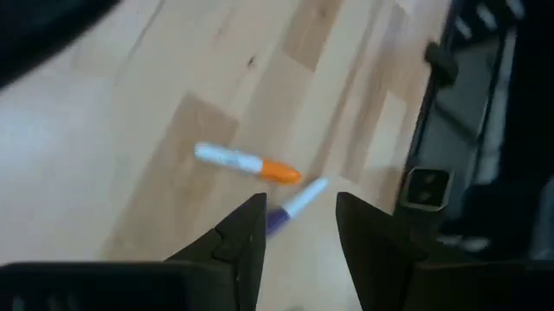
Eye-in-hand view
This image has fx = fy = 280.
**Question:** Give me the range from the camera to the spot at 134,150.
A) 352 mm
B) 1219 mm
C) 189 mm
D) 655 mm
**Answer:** C

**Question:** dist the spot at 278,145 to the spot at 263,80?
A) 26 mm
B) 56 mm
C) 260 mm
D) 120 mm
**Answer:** B

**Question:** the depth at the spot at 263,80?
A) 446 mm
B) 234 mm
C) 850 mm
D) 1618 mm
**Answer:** B

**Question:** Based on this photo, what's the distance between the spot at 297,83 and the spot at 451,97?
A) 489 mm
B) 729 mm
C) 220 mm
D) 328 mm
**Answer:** C

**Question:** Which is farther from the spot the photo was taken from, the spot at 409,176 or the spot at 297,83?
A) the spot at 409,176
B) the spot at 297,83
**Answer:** A

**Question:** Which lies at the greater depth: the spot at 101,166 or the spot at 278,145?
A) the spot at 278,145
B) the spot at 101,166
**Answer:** A

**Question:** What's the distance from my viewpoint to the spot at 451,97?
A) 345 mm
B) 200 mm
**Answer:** A

